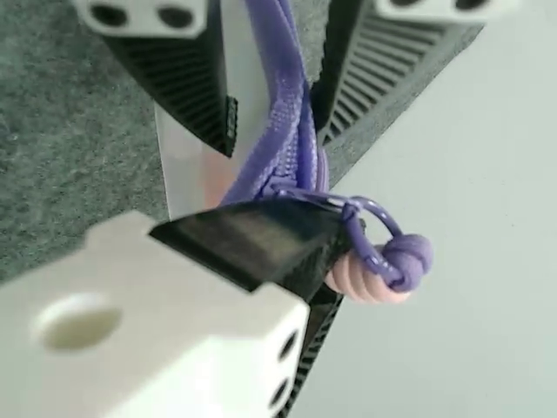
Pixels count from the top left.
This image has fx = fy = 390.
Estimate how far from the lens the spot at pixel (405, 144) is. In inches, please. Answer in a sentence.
The distance between the camera and the spot at pixel (405, 144) comes out to 19.8 inches.
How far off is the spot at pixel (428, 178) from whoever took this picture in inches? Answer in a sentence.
The depth of the spot at pixel (428, 178) is 18.8 inches.
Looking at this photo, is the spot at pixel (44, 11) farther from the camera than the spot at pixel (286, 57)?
yep
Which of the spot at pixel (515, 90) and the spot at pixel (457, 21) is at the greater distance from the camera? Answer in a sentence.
From the camera's viewpoint, the farther of the spot at pixel (515, 90) and the spot at pixel (457, 21) is the spot at pixel (515, 90).
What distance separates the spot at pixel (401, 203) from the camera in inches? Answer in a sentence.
The picture puts the spot at pixel (401, 203) at a depth of 19.2 inches.
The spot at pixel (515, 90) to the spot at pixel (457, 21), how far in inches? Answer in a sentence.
The straight-line distance between the spot at pixel (515, 90) and the spot at pixel (457, 21) is 17.7 inches.
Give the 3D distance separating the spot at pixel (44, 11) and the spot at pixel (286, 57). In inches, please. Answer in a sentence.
The distance from the spot at pixel (44, 11) to the spot at pixel (286, 57) is 8.4 inches.
